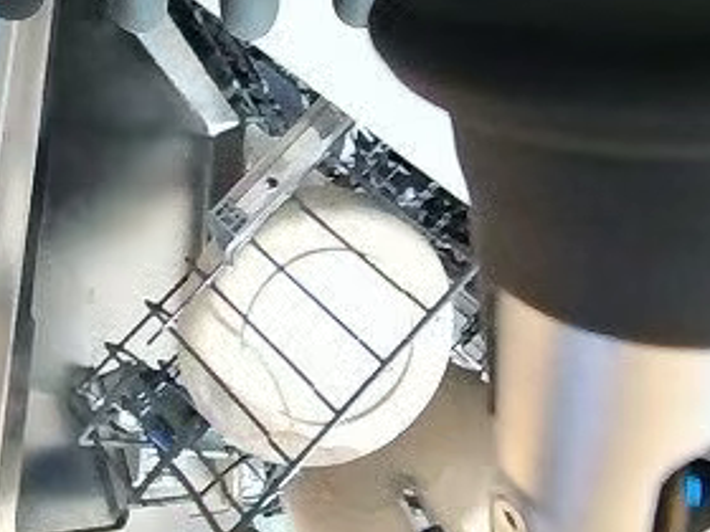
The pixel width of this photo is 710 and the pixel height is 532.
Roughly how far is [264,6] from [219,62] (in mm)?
580

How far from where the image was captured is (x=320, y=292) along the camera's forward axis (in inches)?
18.42

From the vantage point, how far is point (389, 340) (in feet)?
1.55

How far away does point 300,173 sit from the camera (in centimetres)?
46.2

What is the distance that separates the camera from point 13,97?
0.46 meters

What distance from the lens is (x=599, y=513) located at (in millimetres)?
110

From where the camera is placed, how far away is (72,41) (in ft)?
1.73

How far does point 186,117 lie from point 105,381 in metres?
0.32

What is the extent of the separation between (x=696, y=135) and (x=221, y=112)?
2.623 ft

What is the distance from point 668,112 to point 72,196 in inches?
20.15

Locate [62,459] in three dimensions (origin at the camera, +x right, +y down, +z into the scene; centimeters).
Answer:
(-18.6, 12.5, 49.6)

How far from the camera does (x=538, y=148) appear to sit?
0.241 feet

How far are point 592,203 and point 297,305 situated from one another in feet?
1.29

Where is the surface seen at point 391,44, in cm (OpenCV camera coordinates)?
(0.3, -2.1, 7.7)

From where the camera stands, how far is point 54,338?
495mm

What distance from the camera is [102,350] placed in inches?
22.28

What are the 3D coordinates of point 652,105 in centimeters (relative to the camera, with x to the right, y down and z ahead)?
(2.2, -1.2, 6.5)

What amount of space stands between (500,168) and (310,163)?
15.35 inches
